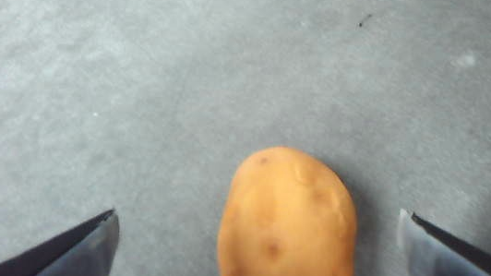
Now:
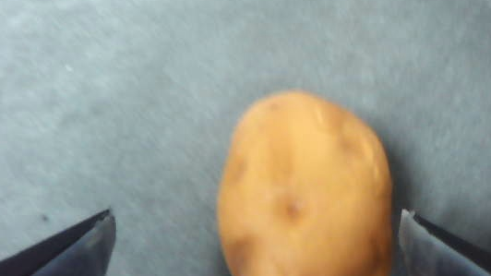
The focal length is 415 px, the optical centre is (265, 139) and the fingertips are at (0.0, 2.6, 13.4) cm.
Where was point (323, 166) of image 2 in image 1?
[298, 214]
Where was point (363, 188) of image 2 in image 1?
[329, 232]
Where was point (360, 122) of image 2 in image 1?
[332, 174]
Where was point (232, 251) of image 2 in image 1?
out of view
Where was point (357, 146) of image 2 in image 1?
[327, 196]
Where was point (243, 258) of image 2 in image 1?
out of view
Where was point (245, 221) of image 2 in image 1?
[238, 256]
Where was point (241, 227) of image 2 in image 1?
[235, 261]
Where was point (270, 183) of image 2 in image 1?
[257, 226]
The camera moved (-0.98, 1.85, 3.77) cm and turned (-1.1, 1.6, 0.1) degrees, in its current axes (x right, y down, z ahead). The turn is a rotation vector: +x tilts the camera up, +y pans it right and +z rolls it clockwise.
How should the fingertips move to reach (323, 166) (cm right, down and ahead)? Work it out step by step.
Match in image 1: (298, 214)
Lens distortion: small
Corrected for the turn = (298, 214) rotated by (1.1, -1.6, -0.1) degrees = (286, 206)
Shift in y = 206 - 166 = 40 px
Pixels from centre = 206 - 139 = 67 px
Depth = (focal length * move down - pixels from centre * move ahead) / shift = (415 * 1.85 - 67 * 3.77) / 40 = (767.75 - 252.59) / 40 = 515.16 / 40 = 12.9 cm
Right of the camera = (x - centre x) * depth / focal length = (323 - 265) * 12.9 / 415 = 1.8 cm
Down from the camera = (y - centre y) * depth / focal length = (166 - 139) * 12.9 / 415 = 0.8 cm
From the fingertips = (right, down, depth) - fingertips = (1.8, 0.8, 12.9) - (0.0, 2.6, 13.4) = (1.8, -1.8, -0.5) cm
If I closed now, would that point be between the fingertips? no
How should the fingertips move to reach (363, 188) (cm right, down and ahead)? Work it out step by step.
Match in image 1: (329, 232)
Lens distortion: small
Corrected for the turn = (329, 232) rotated by (1.1, -1.6, -0.1) degrees = (317, 223)
Shift in x = 317 - 363 = -46 px
Pixels from centre = 317 - 265 = 52 px
Depth = (focal length * move right - pixels from centre * move ahead) / shift = (415 * (-0.98) - 52 * 3.77) / (-46) = (-406.7 - 196.04) / (-46) = -602.74 / (-46) = 13.1 cm
Right of the camera = (x - centre x) * depth / focal length = (363 - 265) * 13.1 / 415 = 3.1 cm
Down from the camera = (y - centre y) * depth / focal length = (188 - 139) * 13.1 / 415 = 1.5 cm
From the fingertips = (right, down, depth) - fingertips = (3.1, 1.5, 13.1) - (0.0, 2.6, 13.4) = (3.1, -1.1, -0.3) cm
If I closed now, would that point be between the fingertips? maybe
